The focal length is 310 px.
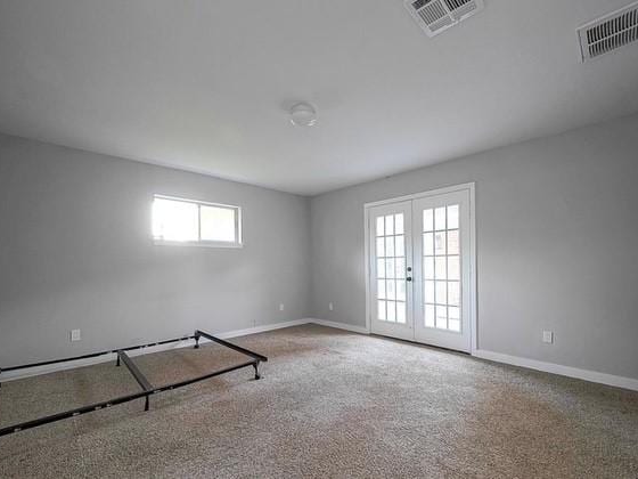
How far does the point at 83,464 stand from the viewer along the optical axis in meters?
1.90

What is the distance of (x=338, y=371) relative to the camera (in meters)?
3.36

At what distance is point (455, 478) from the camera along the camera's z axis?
65.8 inches

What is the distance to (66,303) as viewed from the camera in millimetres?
3601

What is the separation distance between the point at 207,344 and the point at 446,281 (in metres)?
3.49

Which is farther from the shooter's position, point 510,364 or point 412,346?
point 412,346

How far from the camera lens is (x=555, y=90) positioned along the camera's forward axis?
7.94ft

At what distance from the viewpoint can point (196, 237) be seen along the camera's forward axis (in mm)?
4752

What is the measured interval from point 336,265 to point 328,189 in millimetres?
1401

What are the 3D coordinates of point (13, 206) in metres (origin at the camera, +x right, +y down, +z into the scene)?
(-3.21, -0.34, 3.35)

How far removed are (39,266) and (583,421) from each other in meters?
5.28

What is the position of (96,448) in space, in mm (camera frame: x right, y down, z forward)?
(-1451, 1366, 2060)

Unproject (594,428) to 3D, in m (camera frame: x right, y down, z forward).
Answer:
(1.96, 1.34, 2.11)

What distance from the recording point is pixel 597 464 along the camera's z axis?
1745 mm

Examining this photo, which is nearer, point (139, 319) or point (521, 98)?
point (521, 98)

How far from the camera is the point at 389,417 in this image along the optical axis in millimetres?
2344

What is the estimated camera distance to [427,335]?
428 cm

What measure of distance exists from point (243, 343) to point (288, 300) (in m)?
1.43

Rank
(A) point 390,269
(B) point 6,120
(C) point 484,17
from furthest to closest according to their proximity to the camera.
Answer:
(A) point 390,269 > (B) point 6,120 > (C) point 484,17

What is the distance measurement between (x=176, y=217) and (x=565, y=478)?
15.9 feet

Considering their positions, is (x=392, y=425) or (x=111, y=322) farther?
(x=111, y=322)

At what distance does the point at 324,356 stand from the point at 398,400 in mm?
1404

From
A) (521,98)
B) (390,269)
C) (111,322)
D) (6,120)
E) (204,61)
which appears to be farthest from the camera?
(390,269)
